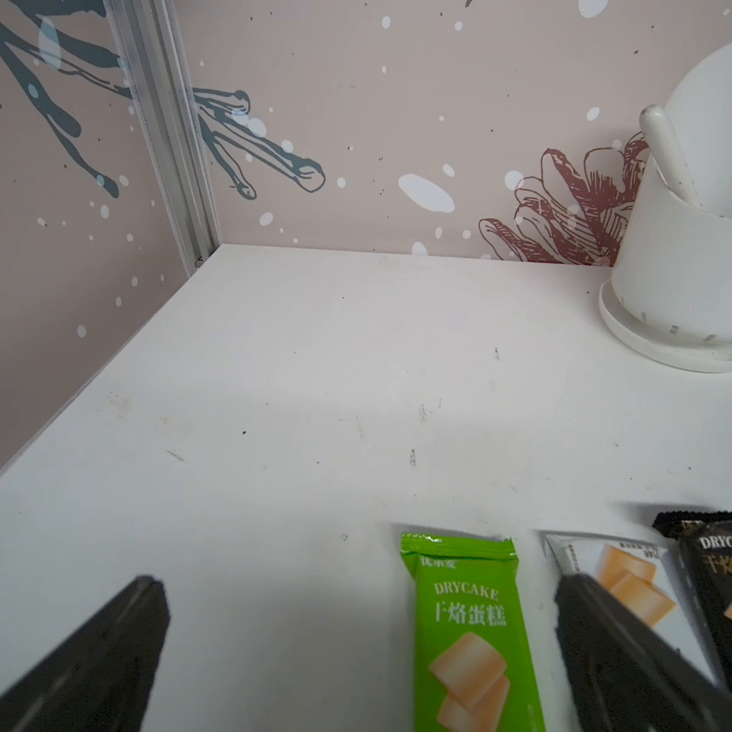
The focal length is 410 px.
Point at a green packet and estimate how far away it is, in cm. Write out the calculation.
Location: (473, 659)
Endpoints: (415, 637), (525, 628)
Span in pixels = sqrt((525 - 415)^2 + (637 - 628)^2) = 110 px
True span ≈ 4.5 cm
Distance = focal length * true span / span in pixels = 410 * 4.5 / 110 = 16.8 cm
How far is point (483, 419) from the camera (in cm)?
26.9
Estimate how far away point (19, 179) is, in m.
0.301
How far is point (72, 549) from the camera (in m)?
0.211
